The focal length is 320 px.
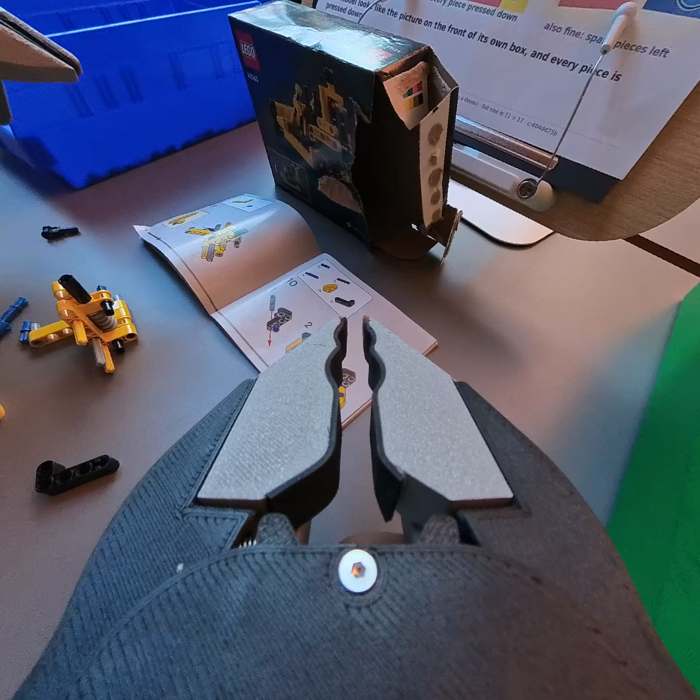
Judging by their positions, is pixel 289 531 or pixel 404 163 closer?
pixel 289 531

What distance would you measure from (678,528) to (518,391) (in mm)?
95

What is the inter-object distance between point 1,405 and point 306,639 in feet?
0.771

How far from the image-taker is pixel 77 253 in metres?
0.256

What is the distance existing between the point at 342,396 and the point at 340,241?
15.0 centimetres

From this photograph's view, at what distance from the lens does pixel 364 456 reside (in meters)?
0.172

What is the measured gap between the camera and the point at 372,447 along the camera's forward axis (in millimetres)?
167

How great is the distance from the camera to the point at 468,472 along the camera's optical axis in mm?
69

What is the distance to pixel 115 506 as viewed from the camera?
0.156 m

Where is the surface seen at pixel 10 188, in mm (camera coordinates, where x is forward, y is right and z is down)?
(304, -313, -149)

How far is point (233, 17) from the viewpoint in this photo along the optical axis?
21.6 centimetres

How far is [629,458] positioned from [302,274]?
0.234 meters

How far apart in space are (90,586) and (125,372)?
0.576 feet

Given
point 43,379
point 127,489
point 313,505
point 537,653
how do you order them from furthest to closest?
point 43,379 > point 127,489 > point 313,505 > point 537,653

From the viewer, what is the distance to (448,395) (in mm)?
90

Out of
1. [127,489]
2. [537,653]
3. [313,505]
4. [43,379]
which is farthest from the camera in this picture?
[43,379]

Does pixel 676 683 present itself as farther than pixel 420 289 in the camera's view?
No

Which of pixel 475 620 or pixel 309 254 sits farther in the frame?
pixel 309 254

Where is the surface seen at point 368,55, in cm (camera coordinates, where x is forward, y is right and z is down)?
(17.3, 1.0, -15.9)

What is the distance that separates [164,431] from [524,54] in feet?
1.018

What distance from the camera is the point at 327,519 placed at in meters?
0.155

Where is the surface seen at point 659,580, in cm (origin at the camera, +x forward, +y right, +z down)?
(10.5, 10.3, 7.7)

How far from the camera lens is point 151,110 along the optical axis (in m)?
0.312
